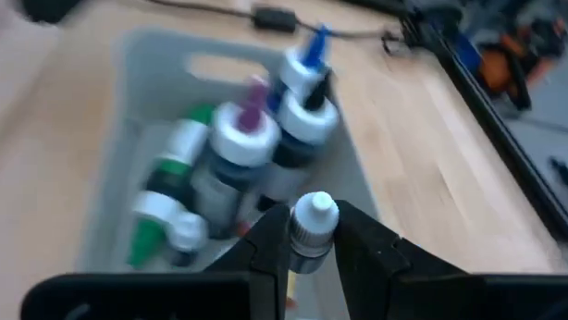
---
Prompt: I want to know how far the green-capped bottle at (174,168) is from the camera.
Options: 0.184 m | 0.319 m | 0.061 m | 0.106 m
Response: 0.184 m

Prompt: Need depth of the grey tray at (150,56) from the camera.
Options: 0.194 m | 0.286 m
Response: 0.194 m

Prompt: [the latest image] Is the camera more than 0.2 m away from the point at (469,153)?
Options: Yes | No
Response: Yes

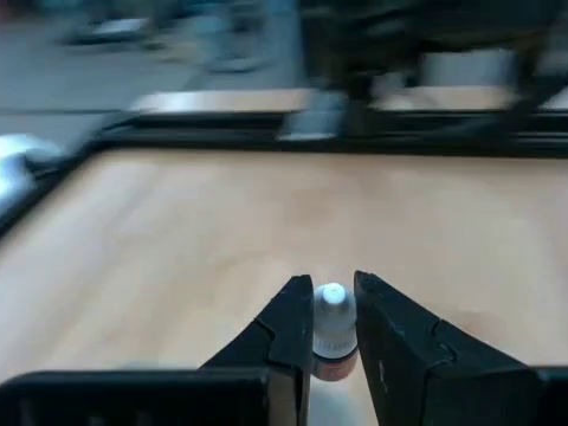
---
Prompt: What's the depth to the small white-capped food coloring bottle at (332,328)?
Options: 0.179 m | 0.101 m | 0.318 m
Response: 0.101 m

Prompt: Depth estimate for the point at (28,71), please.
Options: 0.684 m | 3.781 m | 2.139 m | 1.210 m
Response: 3.781 m

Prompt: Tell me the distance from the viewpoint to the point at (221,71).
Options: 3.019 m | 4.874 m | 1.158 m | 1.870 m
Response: 3.019 m

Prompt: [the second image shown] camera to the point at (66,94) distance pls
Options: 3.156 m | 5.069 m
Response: 3.156 m

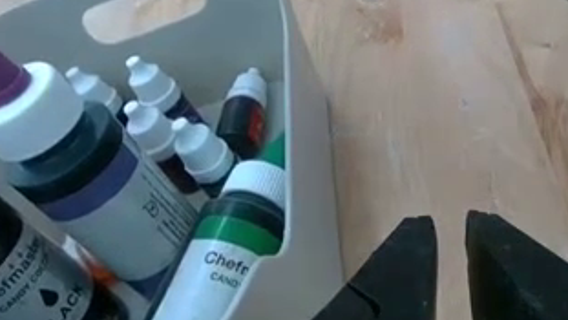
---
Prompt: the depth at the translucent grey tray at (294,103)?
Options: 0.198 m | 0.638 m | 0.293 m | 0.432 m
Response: 0.198 m

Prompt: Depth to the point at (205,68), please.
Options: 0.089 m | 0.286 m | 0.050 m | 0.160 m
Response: 0.286 m

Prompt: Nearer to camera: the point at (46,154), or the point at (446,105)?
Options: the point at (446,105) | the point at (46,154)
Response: the point at (46,154)

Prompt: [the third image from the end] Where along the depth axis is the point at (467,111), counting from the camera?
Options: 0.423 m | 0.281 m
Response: 0.423 m

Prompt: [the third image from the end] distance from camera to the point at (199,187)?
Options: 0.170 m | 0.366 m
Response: 0.170 m

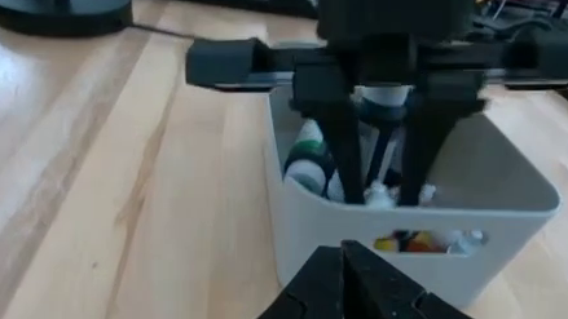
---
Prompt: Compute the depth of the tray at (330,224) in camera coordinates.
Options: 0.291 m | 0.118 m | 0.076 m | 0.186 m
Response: 0.186 m

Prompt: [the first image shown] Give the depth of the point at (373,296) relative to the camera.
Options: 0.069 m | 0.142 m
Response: 0.069 m

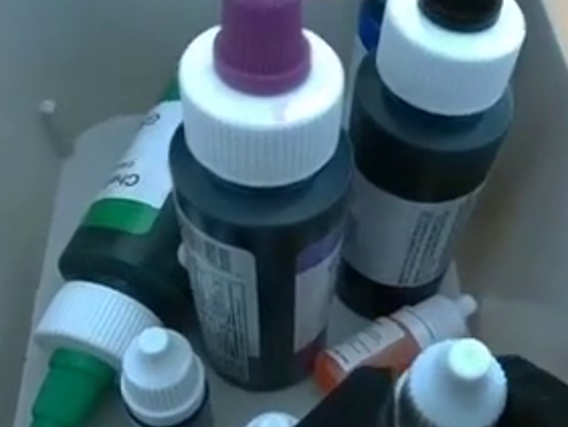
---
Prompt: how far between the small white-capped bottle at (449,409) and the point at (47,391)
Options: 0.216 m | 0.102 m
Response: 0.102 m

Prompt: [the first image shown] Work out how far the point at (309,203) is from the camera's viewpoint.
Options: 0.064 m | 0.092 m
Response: 0.092 m

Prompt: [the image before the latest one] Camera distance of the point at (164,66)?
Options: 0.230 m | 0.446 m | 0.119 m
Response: 0.446 m

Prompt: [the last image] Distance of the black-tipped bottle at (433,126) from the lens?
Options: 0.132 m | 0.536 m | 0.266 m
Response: 0.132 m

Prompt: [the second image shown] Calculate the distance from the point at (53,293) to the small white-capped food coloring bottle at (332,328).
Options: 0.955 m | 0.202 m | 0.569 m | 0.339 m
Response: 0.339 m

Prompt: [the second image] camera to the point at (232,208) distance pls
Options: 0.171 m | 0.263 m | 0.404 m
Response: 0.404 m

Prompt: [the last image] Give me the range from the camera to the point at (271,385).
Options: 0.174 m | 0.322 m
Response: 0.174 m

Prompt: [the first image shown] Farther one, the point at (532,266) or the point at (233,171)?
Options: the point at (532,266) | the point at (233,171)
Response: the point at (532,266)

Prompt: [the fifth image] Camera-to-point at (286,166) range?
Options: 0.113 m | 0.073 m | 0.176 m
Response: 0.113 m

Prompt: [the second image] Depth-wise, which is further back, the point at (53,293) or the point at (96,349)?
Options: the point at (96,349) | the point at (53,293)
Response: the point at (53,293)

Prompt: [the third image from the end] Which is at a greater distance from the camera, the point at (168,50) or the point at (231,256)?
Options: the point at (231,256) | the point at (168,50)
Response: the point at (168,50)

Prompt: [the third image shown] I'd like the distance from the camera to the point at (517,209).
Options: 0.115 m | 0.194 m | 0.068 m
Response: 0.194 m

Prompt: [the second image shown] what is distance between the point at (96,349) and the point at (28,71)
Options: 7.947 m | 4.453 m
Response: 4.453 m

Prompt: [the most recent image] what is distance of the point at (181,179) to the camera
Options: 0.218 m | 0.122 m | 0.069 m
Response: 0.122 m

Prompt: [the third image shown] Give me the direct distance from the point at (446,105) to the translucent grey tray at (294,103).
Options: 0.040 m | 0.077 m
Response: 0.077 m

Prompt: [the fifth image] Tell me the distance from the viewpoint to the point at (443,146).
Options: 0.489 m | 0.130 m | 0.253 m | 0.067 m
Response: 0.130 m

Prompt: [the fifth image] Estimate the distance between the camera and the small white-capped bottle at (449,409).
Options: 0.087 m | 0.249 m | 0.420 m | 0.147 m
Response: 0.087 m

